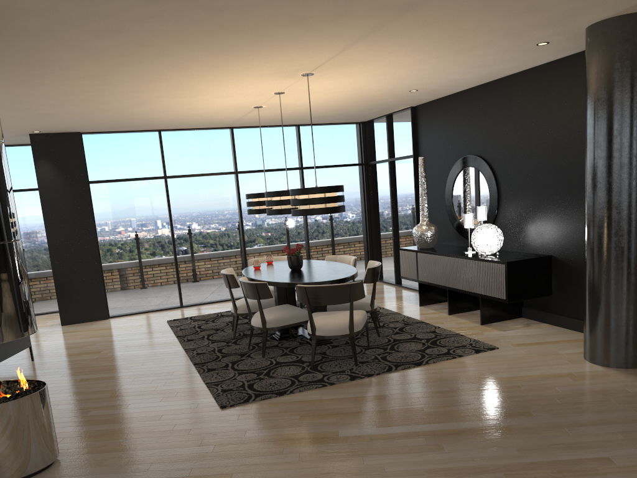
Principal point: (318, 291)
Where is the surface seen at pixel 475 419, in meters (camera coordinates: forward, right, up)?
(3.81, 1.09, -0.88)

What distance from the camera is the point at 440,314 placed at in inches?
271

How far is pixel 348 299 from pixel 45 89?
334 cm

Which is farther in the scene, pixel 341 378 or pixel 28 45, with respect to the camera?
pixel 341 378

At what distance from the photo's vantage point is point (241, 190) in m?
8.82

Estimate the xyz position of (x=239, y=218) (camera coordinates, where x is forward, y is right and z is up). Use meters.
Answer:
(8.87, -1.28, 1.19)

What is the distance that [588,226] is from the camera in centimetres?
456

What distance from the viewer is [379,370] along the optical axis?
493 centimetres

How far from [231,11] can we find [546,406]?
3358 millimetres

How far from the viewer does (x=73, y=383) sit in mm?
5317

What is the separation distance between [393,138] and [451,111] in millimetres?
1555

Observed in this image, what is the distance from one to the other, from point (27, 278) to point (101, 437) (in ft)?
4.25

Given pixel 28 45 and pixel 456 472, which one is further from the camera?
pixel 28 45

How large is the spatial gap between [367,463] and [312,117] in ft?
20.4

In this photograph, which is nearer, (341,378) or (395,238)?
(341,378)

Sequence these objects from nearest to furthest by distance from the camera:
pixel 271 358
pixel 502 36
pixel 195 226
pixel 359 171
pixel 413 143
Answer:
pixel 502 36 < pixel 271 358 < pixel 413 143 < pixel 195 226 < pixel 359 171

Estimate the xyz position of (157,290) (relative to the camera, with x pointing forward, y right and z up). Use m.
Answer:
(8.58, -2.51, 0.02)

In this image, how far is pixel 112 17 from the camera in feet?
10.6

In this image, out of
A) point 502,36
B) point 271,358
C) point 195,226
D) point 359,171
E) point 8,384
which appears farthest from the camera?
point 359,171

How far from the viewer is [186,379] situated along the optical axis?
17.0ft

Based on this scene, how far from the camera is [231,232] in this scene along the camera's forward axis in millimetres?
8862

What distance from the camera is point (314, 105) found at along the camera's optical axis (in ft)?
23.4

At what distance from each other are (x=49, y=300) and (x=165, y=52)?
6.36 metres
